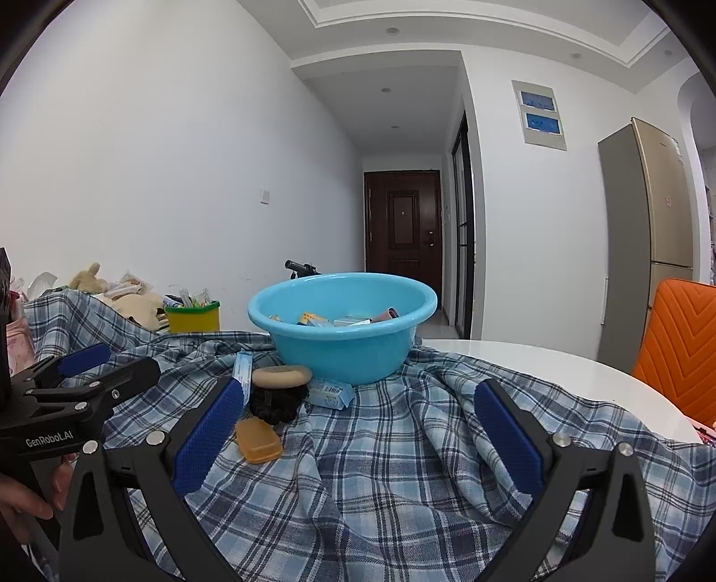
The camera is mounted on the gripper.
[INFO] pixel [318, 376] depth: 0.35 meters
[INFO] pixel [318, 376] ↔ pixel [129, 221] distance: 0.75 meters
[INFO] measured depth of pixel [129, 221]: 0.59 meters
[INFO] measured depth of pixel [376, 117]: 2.41 meters
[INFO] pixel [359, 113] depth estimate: 2.31 meters
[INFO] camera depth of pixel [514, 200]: 1.28 meters
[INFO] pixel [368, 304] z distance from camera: 0.54 meters
